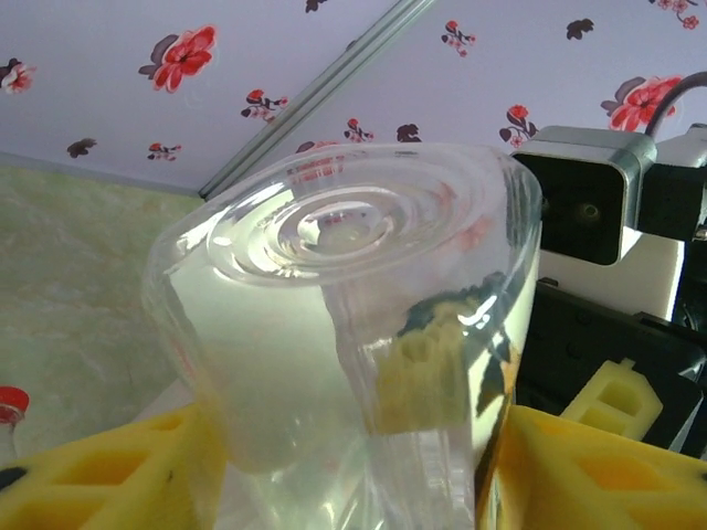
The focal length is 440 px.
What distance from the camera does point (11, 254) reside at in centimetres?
45.4

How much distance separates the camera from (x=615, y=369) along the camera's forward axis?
147 millimetres

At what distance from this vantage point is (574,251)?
15.6 centimetres

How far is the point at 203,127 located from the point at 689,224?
2.459ft

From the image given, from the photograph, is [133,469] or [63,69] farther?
[63,69]

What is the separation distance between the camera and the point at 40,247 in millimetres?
488

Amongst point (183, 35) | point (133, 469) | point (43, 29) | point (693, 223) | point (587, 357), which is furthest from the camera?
point (183, 35)

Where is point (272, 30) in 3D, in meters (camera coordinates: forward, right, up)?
(0.658, -0.124, 0.358)

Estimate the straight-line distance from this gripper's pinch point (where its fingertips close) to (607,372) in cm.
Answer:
9.9

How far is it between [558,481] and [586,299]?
0.448ft

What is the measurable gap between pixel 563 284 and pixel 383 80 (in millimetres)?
724

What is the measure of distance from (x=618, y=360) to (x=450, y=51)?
0.752 m

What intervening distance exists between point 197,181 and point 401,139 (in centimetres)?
41.7

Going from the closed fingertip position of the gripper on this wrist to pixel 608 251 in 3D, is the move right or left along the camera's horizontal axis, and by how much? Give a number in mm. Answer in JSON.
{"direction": "right", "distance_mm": 86}

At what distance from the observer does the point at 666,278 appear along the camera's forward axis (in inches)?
6.22

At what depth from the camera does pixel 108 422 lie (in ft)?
1.404

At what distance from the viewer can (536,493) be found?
0.072 meters

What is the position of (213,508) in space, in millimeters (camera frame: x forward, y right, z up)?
(86, -28, -48)

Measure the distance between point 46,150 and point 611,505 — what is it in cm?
72.4

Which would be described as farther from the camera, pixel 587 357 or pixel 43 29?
pixel 43 29

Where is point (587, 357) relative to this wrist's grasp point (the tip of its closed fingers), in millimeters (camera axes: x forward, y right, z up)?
(64, 85, -4)

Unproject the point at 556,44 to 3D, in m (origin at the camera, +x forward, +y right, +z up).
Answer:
(0.717, 0.338, 0.367)

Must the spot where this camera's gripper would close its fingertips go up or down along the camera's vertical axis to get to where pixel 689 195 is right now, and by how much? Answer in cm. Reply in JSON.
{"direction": "up", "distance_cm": 5.1}

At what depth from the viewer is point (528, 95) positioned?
735mm

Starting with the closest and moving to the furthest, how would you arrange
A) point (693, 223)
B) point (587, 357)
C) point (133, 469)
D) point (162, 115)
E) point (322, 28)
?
point (133, 469) < point (693, 223) < point (587, 357) < point (162, 115) < point (322, 28)

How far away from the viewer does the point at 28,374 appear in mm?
394
